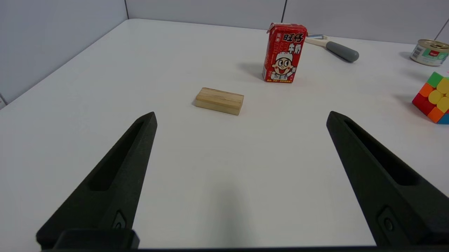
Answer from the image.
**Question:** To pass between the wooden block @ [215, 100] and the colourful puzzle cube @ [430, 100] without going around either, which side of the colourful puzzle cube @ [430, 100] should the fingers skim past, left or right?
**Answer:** Left.

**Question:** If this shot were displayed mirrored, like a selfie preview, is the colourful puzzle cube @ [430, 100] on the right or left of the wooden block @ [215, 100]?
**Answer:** Left.

